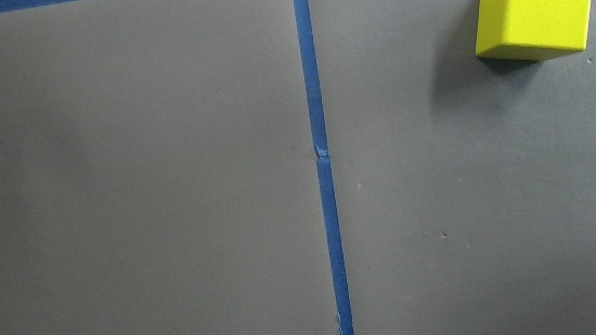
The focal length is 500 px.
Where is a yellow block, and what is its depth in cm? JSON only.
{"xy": [533, 10], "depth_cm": 29.0}
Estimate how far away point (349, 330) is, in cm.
35.8
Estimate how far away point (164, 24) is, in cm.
34.2
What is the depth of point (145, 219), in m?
0.354
